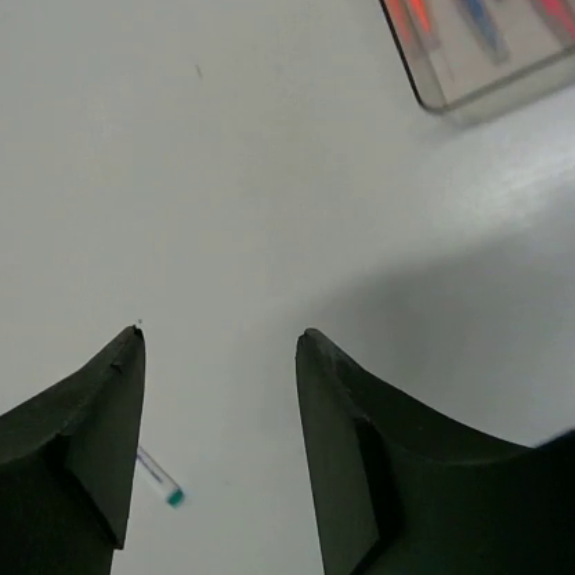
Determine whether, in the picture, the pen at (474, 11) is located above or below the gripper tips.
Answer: above
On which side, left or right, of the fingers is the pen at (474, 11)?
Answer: right
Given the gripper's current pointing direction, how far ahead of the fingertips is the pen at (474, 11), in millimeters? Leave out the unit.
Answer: 177
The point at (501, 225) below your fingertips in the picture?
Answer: no
